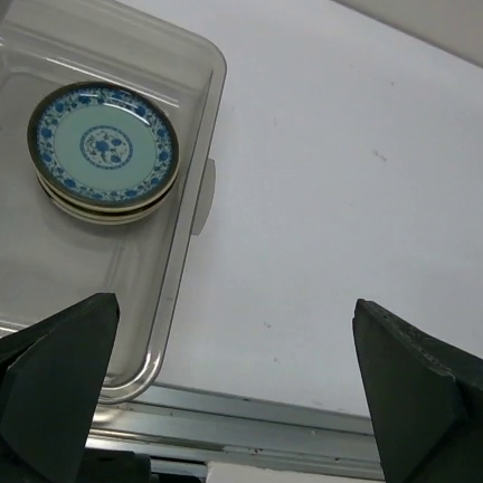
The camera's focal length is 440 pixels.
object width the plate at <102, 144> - 14.8 cm
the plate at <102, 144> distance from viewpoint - 46.1 cm
